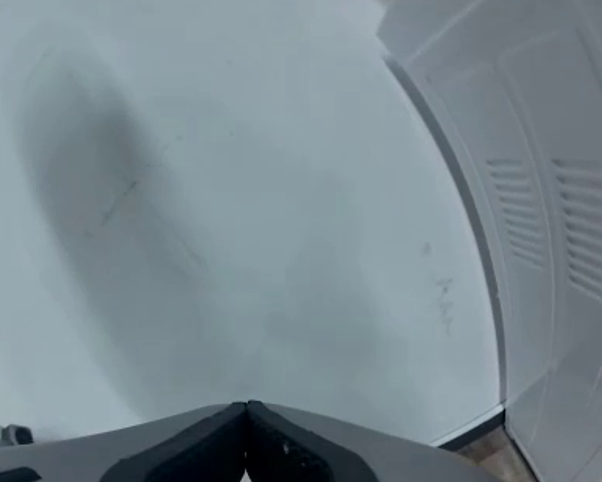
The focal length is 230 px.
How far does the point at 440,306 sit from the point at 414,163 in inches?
8.22

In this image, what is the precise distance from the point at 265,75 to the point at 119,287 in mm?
363

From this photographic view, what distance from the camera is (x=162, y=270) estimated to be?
0.297 m

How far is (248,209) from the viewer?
29.3 centimetres

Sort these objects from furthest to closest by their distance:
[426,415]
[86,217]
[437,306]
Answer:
[426,415] > [437,306] > [86,217]

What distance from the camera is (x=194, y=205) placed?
28.4 cm

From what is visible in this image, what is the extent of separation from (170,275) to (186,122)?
0.207 m

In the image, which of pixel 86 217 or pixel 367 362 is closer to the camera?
pixel 86 217

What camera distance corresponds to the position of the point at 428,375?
1.229 ft

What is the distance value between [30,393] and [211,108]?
0.945 m

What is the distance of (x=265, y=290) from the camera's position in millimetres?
318

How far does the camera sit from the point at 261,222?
11.71 inches

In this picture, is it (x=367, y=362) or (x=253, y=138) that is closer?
(x=253, y=138)

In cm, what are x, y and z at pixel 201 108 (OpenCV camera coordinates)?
(-11.0, -16.6, 26.0)

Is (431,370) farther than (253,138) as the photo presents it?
Yes

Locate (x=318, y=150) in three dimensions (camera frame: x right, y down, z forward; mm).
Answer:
(23, -107, 285)

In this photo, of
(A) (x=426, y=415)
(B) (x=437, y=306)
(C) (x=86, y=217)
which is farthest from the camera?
(A) (x=426, y=415)

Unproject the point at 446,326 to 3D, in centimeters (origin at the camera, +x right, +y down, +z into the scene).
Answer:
(24.1, 12.6, 35.3)

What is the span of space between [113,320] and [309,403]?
39.0cm

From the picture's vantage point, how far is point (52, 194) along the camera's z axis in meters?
0.247

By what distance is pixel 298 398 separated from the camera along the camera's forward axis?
37.0 centimetres

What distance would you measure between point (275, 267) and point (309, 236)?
60 mm

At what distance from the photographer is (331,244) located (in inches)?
12.24
